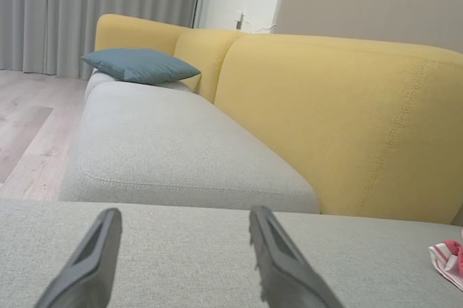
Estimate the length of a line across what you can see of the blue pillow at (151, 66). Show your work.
Actual size ≈ 64.7 cm
Opposite edges: (82, 58), (199, 72)
Size in pixels = √((199 − 82)² + (72 − 58)²) = 118 px
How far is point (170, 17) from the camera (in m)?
3.454
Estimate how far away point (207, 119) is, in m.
1.081
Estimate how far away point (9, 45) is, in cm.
324.8
